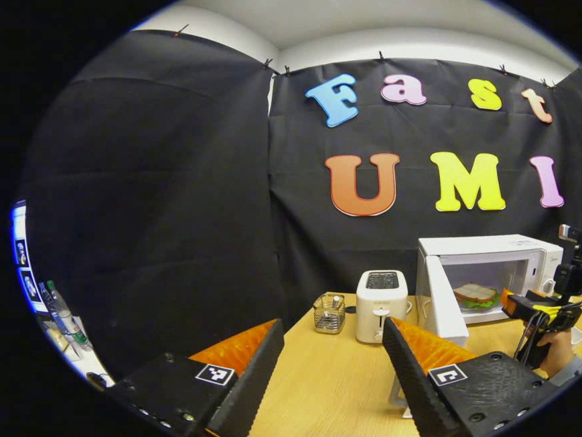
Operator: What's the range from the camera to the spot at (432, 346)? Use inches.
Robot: ~3.1 inches
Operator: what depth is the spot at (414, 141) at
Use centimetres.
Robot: ~73.0 centimetres
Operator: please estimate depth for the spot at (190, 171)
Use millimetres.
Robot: ~670 millimetres
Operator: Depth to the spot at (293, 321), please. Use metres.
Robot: ~0.950 metres
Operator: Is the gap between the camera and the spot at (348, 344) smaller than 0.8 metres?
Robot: Yep
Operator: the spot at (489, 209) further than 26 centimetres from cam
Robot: Yep
